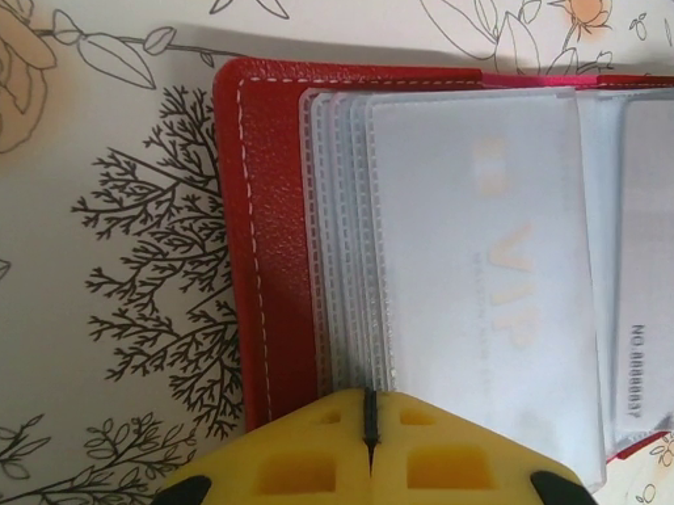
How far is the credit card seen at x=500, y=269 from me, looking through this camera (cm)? 9.8 cm
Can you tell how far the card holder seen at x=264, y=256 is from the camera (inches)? 3.4 in
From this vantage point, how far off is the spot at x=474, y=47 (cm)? 11.3 cm
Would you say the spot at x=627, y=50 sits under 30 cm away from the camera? yes
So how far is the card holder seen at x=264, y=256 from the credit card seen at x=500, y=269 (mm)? 46 mm
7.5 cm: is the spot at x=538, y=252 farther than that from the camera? yes
